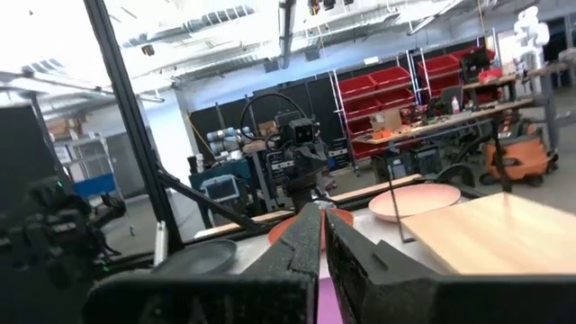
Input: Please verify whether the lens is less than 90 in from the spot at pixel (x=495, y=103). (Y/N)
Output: N
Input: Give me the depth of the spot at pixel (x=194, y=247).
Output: approx. 70.6 cm
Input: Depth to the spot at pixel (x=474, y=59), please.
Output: approx. 356.1 cm
